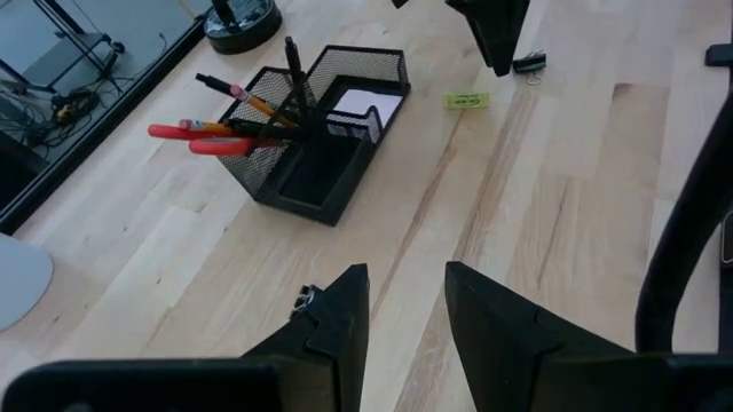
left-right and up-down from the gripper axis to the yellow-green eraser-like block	Right 9.1 centimetres, up 2.8 centimetres
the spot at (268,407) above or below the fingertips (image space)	Below
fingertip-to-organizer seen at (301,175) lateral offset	Left 8.5 centimetres
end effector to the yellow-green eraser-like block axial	34.0 centimetres
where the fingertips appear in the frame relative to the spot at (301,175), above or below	Below
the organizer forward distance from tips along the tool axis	29.5 centimetres
